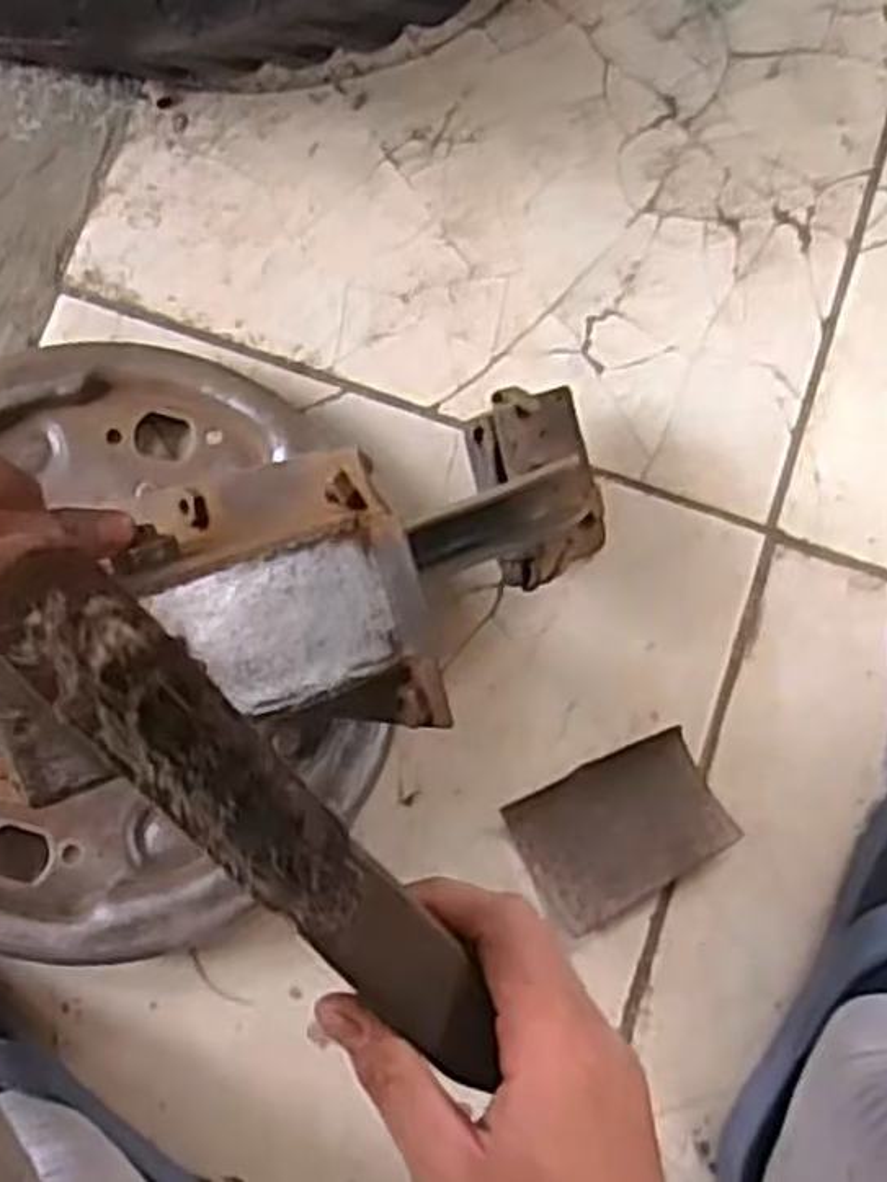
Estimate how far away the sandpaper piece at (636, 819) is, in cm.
60.2
